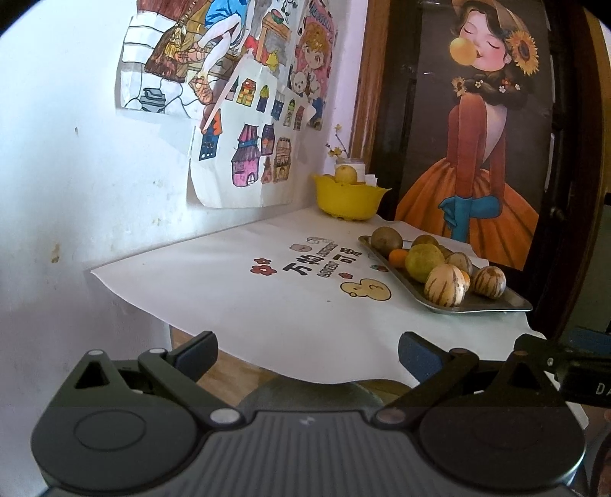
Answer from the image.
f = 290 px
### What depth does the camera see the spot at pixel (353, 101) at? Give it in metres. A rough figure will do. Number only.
0.78

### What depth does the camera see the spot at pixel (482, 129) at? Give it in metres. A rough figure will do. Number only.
0.83

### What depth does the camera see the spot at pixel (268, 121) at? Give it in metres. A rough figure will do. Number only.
0.48

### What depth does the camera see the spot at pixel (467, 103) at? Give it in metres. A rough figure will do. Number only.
0.82

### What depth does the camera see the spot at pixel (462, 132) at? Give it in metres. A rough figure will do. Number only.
0.86

